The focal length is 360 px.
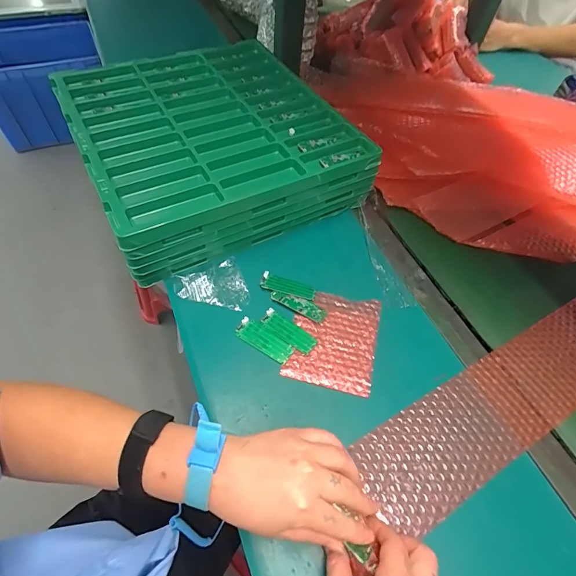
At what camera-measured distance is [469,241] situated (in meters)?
0.533

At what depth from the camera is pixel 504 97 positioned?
0.649m

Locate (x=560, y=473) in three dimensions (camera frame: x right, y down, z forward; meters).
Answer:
(0.276, 0.187, 0.368)

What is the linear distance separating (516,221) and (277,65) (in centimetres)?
46.9

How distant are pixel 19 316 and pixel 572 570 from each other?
7.302 ft

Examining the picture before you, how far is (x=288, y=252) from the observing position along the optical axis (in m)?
0.510

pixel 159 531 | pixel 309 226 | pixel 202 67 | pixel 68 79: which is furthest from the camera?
pixel 68 79

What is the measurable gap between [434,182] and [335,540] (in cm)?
50.2

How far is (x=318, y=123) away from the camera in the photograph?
0.548 metres

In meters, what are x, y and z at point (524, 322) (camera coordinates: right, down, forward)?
(0.310, 0.045, 0.477)

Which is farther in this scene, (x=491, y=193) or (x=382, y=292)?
(x=491, y=193)

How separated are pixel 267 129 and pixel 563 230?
46.7 centimetres

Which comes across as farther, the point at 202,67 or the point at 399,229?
the point at 202,67

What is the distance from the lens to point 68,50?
175.7 cm

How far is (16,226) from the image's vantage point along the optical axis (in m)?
1.700

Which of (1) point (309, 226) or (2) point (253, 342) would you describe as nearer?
(2) point (253, 342)

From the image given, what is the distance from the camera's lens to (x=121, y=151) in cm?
133.6

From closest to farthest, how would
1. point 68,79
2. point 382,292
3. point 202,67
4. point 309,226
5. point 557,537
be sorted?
1. point 557,537
2. point 382,292
3. point 309,226
4. point 202,67
5. point 68,79

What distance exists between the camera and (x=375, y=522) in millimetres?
322

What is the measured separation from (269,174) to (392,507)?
407mm

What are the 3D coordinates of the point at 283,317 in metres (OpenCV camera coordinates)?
(-0.006, 0.037, 0.457)

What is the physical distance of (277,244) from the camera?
521 mm

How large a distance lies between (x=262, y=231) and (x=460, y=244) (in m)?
0.291
